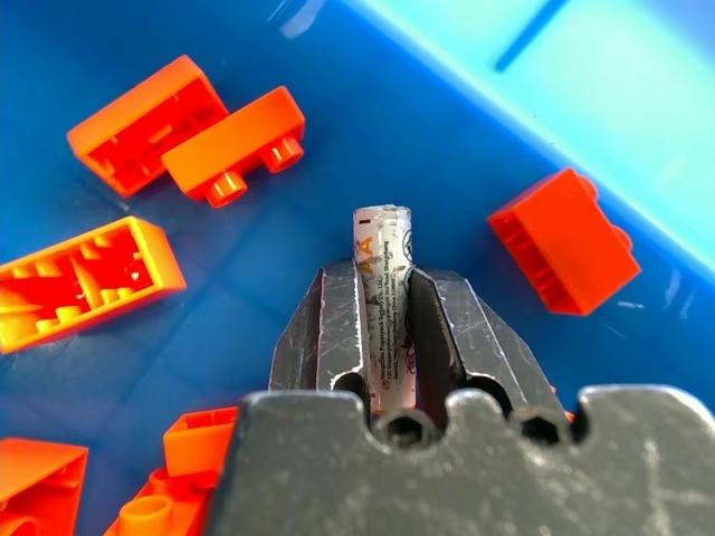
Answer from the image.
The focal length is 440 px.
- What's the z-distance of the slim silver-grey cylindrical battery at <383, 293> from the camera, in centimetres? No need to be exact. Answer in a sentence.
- The distance from the camera to the slim silver-grey cylindrical battery at <383, 293> is 10 cm.
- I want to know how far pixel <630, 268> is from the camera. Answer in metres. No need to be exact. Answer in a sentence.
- From where the picture was taken, pixel <630, 268> is about 0.11 m away.
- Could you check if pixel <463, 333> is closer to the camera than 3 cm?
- No
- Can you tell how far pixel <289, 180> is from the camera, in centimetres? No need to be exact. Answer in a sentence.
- The range from the camera to pixel <289, 180> is 12 cm.
